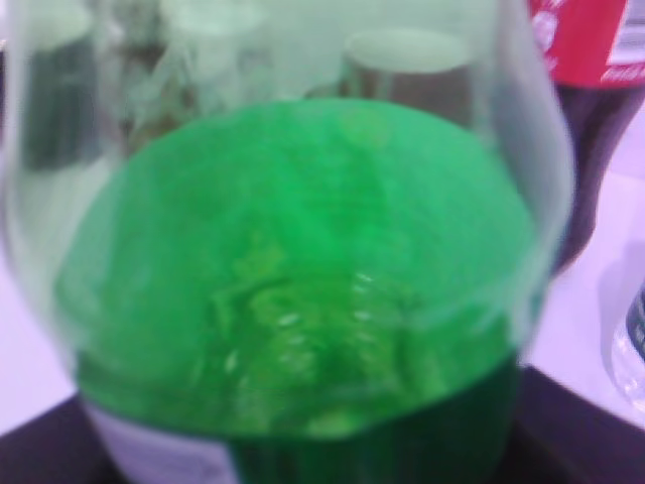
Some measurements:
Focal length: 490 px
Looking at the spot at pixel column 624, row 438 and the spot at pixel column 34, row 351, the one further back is the spot at pixel column 34, row 351.
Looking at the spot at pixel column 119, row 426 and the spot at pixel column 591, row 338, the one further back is the spot at pixel column 591, row 338.
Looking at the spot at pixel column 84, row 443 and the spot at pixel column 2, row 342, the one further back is the spot at pixel column 2, row 342.
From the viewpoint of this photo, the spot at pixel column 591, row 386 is 16.2 cm away.
